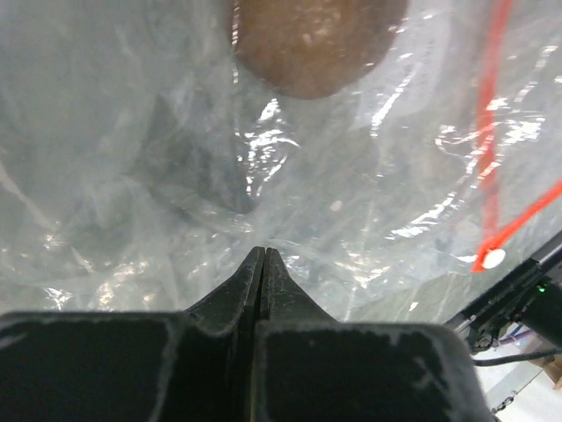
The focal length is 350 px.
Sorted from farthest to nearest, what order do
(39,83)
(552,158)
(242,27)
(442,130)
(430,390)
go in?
(552,158) → (442,130) → (242,27) → (39,83) → (430,390)

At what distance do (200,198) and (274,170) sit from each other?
3.6cm

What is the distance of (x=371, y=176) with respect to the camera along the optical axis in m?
0.195

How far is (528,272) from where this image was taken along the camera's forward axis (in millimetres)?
405

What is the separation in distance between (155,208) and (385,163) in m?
0.126

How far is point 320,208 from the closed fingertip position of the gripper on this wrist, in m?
0.048

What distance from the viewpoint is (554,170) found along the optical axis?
0.313m

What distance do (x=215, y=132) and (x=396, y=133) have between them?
104 millimetres

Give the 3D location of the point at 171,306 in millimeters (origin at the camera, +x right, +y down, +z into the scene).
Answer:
(-53, 45, 168)

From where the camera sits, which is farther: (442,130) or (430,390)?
(442,130)

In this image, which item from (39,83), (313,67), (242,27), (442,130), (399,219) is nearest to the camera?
(39,83)

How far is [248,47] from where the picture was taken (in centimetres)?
12.9

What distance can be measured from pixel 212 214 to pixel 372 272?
13.5 cm

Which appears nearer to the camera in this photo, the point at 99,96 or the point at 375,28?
the point at 99,96

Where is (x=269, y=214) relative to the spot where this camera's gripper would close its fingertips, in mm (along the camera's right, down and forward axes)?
(-7, -18, 22)

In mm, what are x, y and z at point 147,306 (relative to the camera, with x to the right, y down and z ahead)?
(-62, 44, 161)

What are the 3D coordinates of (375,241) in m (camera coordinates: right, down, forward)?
(0.063, 0.018, 0.226)

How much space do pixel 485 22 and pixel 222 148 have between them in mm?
159

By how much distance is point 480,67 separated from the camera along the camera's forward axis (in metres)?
0.198

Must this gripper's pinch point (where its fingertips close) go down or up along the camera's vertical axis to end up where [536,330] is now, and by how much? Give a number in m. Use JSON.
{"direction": "down", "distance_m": 0.120}

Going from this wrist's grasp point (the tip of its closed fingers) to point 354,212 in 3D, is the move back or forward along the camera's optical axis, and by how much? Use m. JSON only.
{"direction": "forward", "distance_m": 0.053}

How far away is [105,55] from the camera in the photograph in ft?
0.354

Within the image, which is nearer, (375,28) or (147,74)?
(147,74)

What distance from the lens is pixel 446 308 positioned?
1.112 ft

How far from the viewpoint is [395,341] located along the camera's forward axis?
0.033m

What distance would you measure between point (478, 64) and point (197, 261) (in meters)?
0.191

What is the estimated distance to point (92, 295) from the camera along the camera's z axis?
14.4 centimetres
